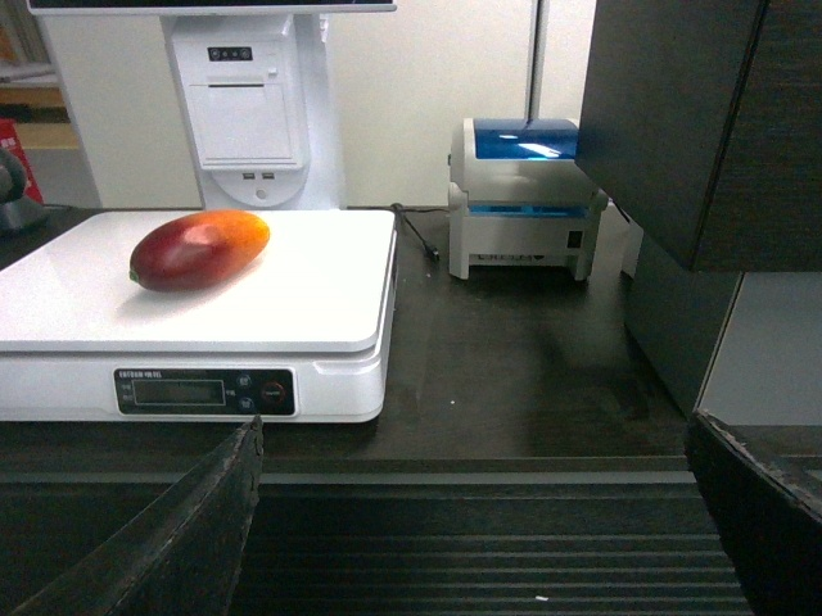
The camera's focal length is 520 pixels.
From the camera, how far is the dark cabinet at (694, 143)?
28.0 cm
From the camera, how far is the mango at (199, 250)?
40.3 cm
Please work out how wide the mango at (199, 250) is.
6.2 cm
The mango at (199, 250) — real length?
10.9 cm
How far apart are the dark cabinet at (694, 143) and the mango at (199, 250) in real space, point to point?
34.6 cm
